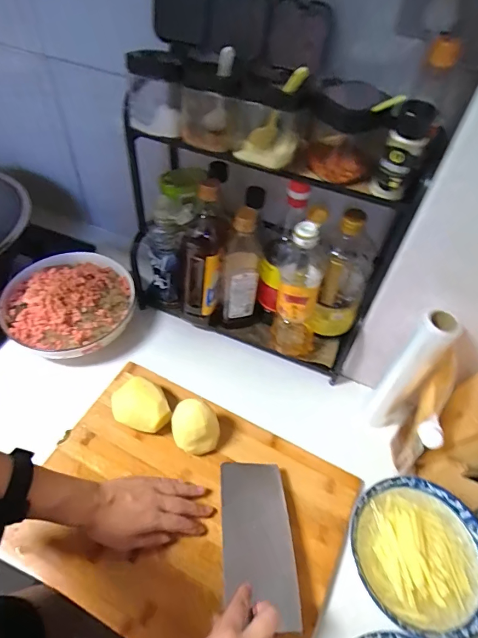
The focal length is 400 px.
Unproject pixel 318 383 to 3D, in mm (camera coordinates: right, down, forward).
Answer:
(143, 117, 729)

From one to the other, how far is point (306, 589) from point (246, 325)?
1.403 ft

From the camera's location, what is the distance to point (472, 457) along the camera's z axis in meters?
0.486

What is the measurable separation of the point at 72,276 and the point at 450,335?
0.584 metres

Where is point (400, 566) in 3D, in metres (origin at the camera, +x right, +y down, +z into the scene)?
(0.199, 0.305, 0.497)

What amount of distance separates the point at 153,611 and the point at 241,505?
0.510 ft

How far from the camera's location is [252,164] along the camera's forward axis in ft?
1.663

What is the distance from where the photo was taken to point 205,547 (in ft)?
1.719

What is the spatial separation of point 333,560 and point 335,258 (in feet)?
1.336

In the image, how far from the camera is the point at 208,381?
77.5 centimetres

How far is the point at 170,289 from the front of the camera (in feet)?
2.416

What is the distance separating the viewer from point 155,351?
76.4cm

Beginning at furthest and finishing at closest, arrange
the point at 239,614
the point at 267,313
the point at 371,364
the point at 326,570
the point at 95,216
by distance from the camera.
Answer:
the point at 95,216 > the point at 267,313 > the point at 371,364 > the point at 326,570 > the point at 239,614

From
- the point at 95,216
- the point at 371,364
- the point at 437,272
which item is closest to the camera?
the point at 437,272

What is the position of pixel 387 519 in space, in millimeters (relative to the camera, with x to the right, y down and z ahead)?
(197, 265, 534)

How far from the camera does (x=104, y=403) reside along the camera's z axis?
632mm

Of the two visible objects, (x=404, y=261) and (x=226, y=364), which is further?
(x=226, y=364)

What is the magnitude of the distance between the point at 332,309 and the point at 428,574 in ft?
1.238

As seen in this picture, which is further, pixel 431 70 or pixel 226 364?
pixel 226 364

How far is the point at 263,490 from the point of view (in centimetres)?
54.0

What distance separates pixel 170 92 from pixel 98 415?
46.2 centimetres

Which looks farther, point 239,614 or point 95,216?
point 95,216

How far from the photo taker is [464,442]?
19.00 inches
